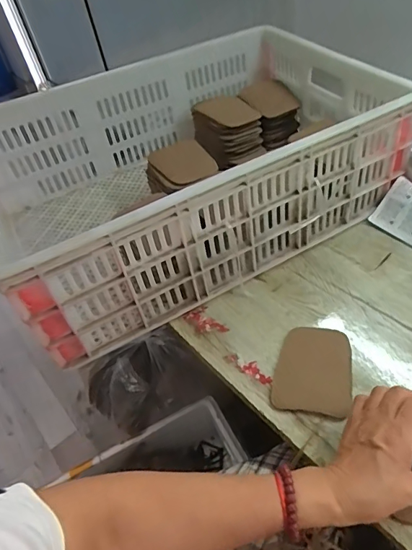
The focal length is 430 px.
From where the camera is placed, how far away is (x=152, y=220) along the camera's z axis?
0.491 metres

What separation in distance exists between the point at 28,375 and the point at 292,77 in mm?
1075

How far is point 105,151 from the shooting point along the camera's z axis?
2.837 ft

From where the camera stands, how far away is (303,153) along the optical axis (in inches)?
21.45

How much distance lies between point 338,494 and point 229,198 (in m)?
0.343

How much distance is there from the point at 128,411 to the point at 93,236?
55.9 centimetres

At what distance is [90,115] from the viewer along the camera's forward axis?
2.657 ft

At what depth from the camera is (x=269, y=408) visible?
1.621 feet

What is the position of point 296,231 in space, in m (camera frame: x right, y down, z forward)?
(0.135, -0.066, 0.639)

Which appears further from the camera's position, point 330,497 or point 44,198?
point 44,198

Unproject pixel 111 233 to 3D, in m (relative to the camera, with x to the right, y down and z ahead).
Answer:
(-0.099, -0.044, 0.468)

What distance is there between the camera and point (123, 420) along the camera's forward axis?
0.922m

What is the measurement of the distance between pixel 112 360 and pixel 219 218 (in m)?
0.552

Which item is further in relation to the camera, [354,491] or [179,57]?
[179,57]

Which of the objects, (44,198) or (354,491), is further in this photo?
(44,198)

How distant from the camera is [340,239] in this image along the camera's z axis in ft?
2.236

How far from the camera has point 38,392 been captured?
1288 millimetres

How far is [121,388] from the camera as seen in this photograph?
0.921 m

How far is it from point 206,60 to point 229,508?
31.20 inches

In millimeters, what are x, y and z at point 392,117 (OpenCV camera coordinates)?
(260, -220, 589)

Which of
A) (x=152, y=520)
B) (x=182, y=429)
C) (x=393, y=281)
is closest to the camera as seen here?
(x=152, y=520)

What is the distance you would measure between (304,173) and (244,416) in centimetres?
56.7

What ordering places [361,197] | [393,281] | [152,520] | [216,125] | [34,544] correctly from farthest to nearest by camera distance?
[216,125], [361,197], [393,281], [152,520], [34,544]
